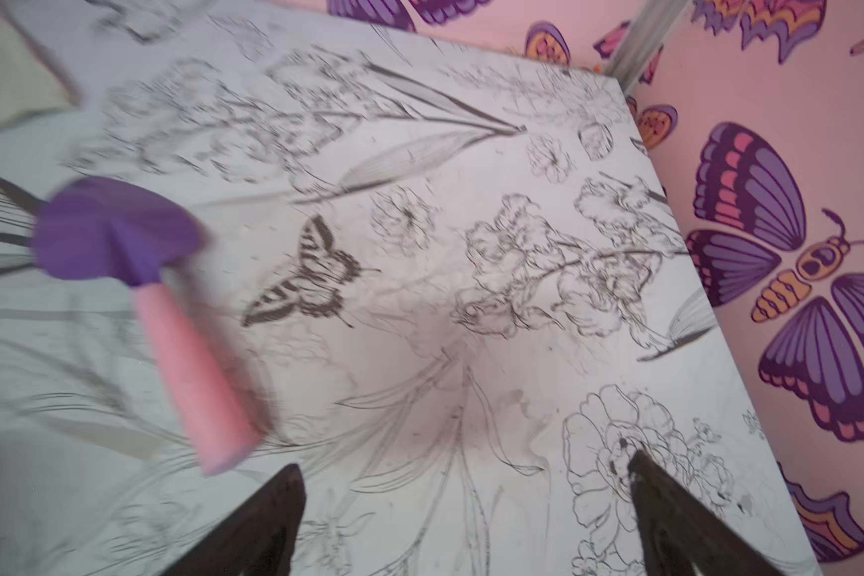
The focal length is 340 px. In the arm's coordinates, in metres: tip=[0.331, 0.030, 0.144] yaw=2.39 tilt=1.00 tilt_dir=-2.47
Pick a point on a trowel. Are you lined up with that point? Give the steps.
Trowel: pixel (155, 309)
Where the gripper would land if lowered vertically: (423, 490)
Gap right in the image ≈ -0.155 m
Gap up in the image ≈ 0.078 m
Image right, in the arm's axes = (cos(yaw), sin(yaw)) = (cos(2.39), sin(2.39)) = (-0.731, 0.683)
Image up, in the arm's axes = (-sin(yaw), cos(yaw)) = (-0.683, -0.731)
Move = gap right * image right + gap up * image up = -0.155 * (-0.731, 0.683) + 0.078 * (-0.683, -0.731) = (0.060, -0.163) m
Goal = tip + move = (0.331, 0.030) + (0.060, -0.163) = (0.391, -0.133) m
Length of the move = sqrt(0.060^2 + (-0.163)^2) = 0.174 m
Lined up (within 0.02 m)? 0.174 >= 0.02, so no
